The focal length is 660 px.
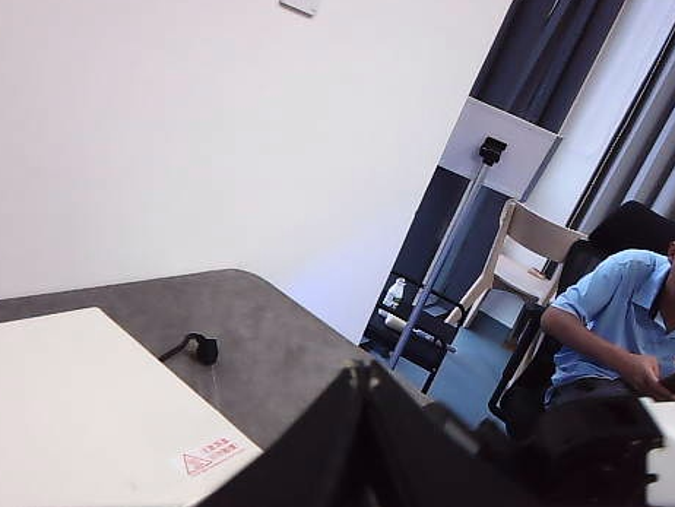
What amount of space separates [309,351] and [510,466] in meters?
0.791

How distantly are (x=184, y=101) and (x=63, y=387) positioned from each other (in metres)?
0.586

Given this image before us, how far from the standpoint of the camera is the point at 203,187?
1.077 metres

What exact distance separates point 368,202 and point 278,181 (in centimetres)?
35.3

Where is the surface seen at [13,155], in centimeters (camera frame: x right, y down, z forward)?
(-37.9, -11.5, 79.7)

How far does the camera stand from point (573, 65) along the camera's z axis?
301.8 centimetres

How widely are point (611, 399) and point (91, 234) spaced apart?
0.820 metres

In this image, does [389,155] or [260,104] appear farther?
[389,155]

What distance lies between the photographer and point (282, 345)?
105.4 centimetres

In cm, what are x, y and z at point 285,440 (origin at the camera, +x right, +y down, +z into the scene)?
(-0.8, 2.7, 9.7)

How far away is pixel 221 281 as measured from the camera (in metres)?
1.195

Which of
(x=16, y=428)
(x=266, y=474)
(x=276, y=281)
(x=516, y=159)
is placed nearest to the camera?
(x=266, y=474)

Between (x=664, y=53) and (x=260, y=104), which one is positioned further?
(x=664, y=53)

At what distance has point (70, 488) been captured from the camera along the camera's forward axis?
376mm

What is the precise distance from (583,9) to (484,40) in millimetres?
1697

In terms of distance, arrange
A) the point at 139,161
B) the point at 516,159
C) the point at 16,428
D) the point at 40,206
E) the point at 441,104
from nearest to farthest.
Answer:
the point at 16,428 < the point at 40,206 < the point at 139,161 < the point at 441,104 < the point at 516,159

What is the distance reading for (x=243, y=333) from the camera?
104.3 centimetres

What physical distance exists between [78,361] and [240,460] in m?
0.140

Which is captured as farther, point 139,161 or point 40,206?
point 139,161

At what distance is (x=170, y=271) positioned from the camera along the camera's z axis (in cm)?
112.6

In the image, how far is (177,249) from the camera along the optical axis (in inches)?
43.67

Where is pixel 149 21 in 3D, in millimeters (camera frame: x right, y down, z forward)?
(-232, -289, 835)

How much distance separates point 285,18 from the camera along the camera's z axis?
1008mm
